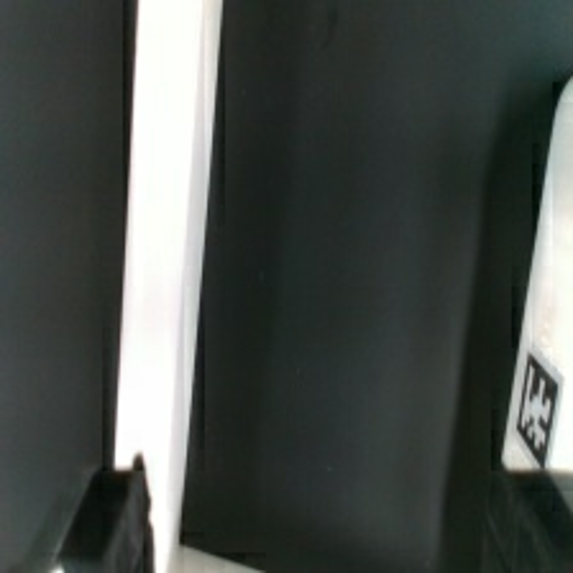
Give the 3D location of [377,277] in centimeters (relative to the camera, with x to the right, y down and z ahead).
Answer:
(3.6, -0.1, 17.0)

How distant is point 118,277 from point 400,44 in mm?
127

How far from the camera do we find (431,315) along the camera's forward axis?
171 millimetres

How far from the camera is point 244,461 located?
183 mm

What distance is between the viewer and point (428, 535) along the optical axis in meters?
0.186

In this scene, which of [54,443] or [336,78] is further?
[54,443]

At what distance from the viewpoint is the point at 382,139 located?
0.531ft

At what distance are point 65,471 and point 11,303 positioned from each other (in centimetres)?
4.8

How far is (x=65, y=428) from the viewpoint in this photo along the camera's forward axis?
0.183m

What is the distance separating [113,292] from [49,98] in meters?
0.050

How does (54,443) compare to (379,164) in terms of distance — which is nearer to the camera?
(379,164)

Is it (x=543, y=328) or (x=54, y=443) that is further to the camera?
(x=54, y=443)

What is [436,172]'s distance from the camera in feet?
0.535

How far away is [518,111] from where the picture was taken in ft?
0.522

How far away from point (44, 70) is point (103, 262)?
0.048 m

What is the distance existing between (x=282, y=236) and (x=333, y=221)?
22 mm

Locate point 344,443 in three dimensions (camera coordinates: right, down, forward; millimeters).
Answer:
(24, 41, 180)

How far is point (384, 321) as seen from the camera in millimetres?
172

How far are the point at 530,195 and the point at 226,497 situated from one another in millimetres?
149

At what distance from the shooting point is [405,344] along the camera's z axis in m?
0.173

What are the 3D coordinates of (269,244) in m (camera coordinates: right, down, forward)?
(-0.009, -0.009, 0.169)
